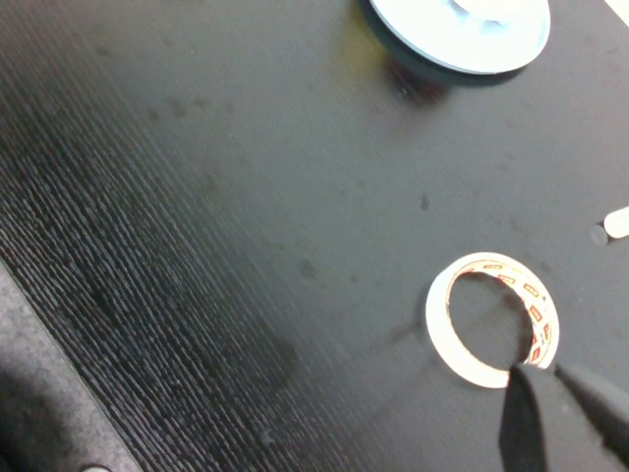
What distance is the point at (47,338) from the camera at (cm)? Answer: Around 35.2 cm.
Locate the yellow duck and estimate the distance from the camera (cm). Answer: Not in the image.
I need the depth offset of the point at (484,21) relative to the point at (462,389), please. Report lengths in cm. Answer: Around 12.1 cm.
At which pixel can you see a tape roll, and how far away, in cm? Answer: (491,317), 43.5 cm
